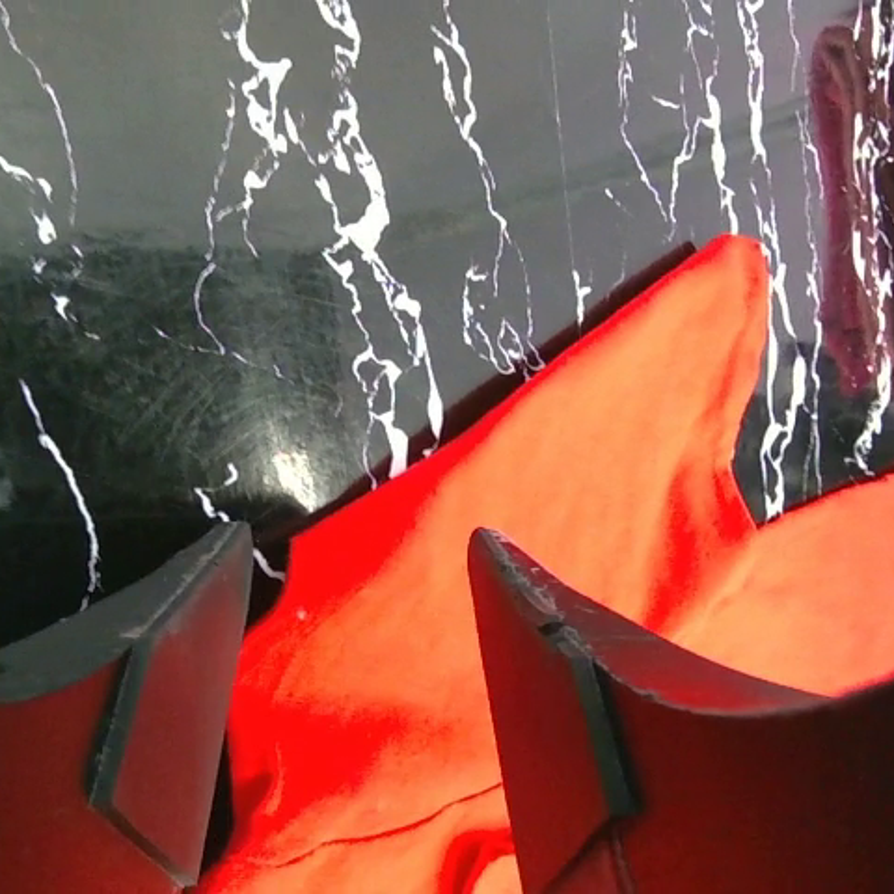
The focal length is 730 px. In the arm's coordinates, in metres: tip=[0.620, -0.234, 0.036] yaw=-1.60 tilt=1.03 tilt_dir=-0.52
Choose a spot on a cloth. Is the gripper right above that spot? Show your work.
Cloth: pixel (365, 764)
Going straight down, the gripper lands at: (307, 539)
Error right in the image ≈ 0.013 m
Error up in the image ≈ -0.053 m
Image right, in the arm's axes = (cos(yaw), sin(yaw)) = (cos(-1.60), sin(-1.60)) = (-0.029, -1.000)
Image up, in the arm's axes = (-sin(yaw), cos(yaw)) = (1.000, -0.029)
Move = error right × image right + error up × image up = 0.013 × (-0.029, -1.000) + (-0.053) × (1.000, -0.029) = (-0.053, -0.011) m
Target = tip + move = (0.620, -0.234) + (-0.053, -0.011) = (0.567, -0.245) m
Length of the move = √((-0.053)² + (-0.011)²) = 0.054 m
Lined up (within 0.02 m)? 0.054 ≥ 0.02, so no
